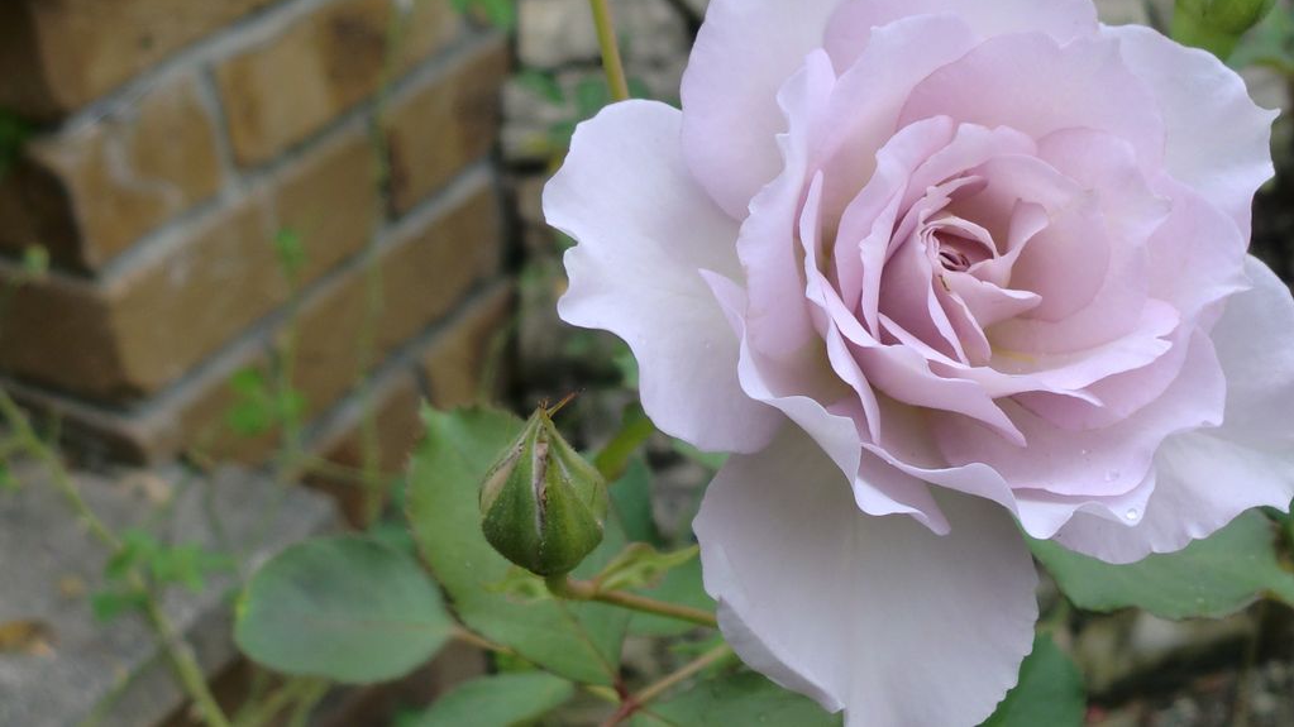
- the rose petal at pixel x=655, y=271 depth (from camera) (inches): 10
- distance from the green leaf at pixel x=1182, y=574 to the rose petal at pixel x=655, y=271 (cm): 9
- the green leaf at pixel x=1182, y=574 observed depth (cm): 31
